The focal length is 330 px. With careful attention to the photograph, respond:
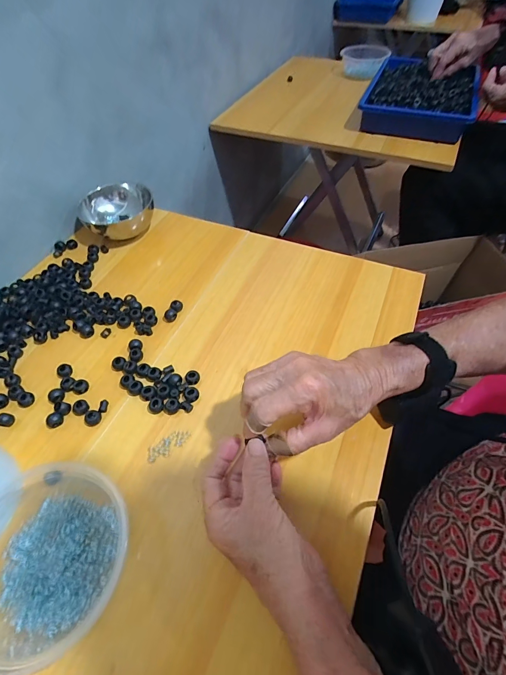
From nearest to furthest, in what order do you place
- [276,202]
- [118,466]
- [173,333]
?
[118,466] < [173,333] < [276,202]

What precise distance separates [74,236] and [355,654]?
2.225 ft

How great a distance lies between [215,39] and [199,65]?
0.078 metres

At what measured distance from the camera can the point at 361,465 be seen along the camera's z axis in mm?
354

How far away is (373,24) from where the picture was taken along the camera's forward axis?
1.470 metres

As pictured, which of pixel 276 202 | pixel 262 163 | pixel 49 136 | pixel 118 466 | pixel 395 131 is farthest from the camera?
pixel 276 202

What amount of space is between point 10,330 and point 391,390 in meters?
0.490

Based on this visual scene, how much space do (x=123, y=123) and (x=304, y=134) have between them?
65.6cm

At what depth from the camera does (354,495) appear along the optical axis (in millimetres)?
337

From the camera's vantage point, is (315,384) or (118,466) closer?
(315,384)

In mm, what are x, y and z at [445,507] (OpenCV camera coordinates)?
(196, 173, 341)

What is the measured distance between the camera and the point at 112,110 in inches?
24.22

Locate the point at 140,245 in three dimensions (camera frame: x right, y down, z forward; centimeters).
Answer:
(-19.8, -16.3, 59.3)

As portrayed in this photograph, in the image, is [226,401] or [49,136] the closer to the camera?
[226,401]

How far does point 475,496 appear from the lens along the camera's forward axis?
1.046 feet

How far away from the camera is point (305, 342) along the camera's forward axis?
0.465 metres

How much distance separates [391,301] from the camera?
487 mm

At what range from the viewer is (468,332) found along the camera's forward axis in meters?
0.332

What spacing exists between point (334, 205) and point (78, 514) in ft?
3.513

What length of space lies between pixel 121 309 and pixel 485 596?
0.501 metres

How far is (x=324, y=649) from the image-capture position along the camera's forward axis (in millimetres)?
215

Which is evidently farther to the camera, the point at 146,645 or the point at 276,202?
the point at 276,202

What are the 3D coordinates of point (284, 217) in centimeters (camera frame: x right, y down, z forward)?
(15.9, -61.1, 170.2)
